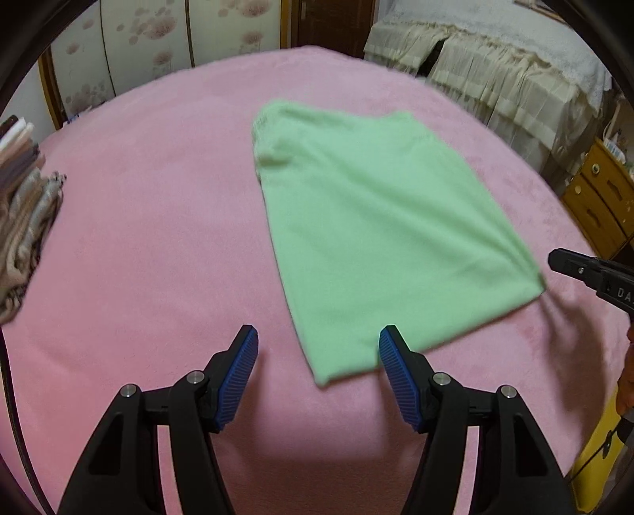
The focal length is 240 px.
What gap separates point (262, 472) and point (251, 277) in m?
0.13

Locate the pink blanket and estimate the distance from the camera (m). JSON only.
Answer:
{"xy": [159, 238], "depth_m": 0.178}

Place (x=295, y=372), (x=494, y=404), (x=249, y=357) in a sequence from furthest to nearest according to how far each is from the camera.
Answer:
(x=295, y=372), (x=249, y=357), (x=494, y=404)

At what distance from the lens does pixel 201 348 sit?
5.23 inches

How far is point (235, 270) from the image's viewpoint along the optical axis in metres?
0.16

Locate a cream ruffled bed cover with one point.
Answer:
(495, 79)

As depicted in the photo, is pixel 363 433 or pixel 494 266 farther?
pixel 494 266

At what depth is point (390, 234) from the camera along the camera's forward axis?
18.6cm

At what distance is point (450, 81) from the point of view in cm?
72.4

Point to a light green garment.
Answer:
(380, 222)

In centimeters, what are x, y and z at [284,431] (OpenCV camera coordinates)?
(-1.7, 9.1, 11.4)

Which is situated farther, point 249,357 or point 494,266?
point 494,266

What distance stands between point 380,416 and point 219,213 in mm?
193

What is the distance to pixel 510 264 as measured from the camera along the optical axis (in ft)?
0.55

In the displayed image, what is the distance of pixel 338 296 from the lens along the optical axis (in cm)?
15.7

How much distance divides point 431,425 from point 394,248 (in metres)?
0.14

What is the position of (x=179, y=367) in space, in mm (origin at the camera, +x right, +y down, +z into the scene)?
(-85, 62, 125)

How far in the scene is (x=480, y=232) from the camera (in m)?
0.18

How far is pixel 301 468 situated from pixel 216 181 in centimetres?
24.6

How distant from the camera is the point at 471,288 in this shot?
0.16 meters
